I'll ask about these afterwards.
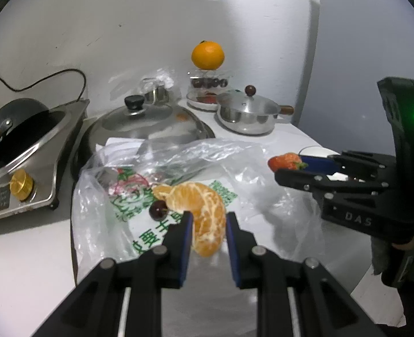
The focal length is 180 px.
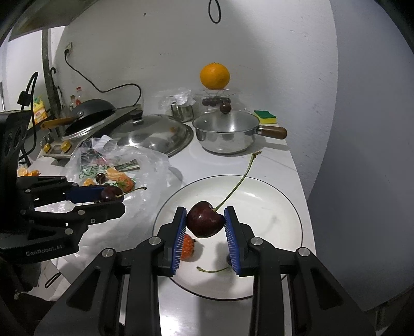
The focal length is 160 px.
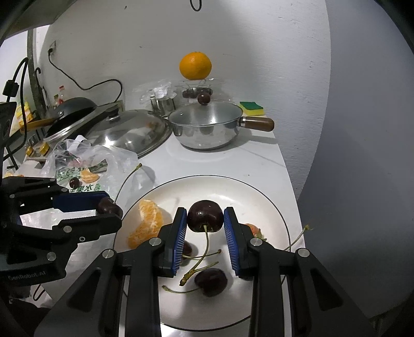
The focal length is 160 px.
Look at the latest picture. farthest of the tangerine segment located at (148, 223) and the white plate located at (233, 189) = The white plate
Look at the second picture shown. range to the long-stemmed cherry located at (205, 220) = 111 millimetres
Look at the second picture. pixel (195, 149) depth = 408 millimetres
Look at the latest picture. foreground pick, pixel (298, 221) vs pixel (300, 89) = Pixel (298, 221)
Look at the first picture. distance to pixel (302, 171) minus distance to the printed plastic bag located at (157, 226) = -70 millimetres
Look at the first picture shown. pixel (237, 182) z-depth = 273 millimetres
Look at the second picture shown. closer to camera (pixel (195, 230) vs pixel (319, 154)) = Pixel (195, 230)
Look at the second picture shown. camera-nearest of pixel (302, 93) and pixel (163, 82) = Pixel (302, 93)
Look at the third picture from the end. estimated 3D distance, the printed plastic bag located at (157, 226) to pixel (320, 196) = 189 millimetres
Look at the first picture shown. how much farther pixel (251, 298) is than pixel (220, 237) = 32 millimetres
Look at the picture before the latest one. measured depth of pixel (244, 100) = 588 millimetres
